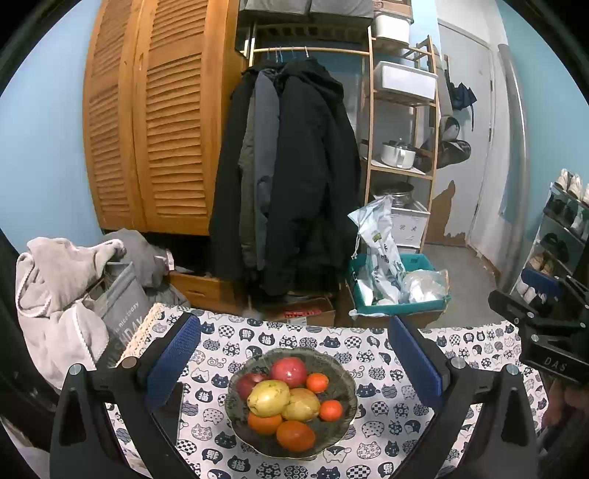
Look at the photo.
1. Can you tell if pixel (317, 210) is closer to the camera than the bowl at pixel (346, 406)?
no
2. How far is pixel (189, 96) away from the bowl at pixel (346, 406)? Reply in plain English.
From pixel (189, 96) to the bowl at pixel (346, 406) it is 93.1 cm.
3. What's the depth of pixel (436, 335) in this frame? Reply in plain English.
Looking through the camera, pixel (436, 335) is about 48.0 cm away.
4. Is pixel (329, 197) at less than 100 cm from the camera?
yes
